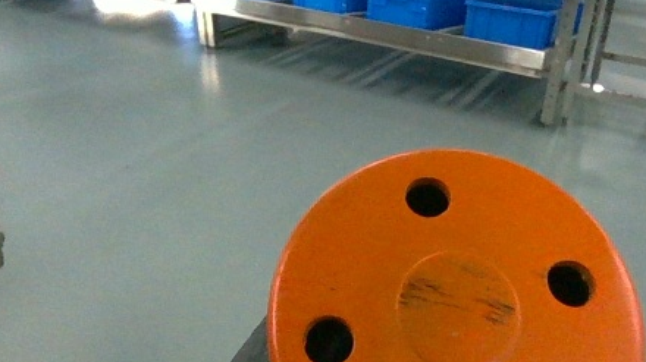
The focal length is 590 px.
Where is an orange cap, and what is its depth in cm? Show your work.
Position in the image: (460, 329)
Edges: (270, 337), (643, 337)
Size in the image = 643 − 270 = 373 px
Real size ≈ 4.2 cm
Distance from the camera = focal length × real size / size in the image = 590 × 4.2 / 373 = 6.6 cm
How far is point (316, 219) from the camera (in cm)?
7.2
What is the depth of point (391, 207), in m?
0.071
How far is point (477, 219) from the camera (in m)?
0.070
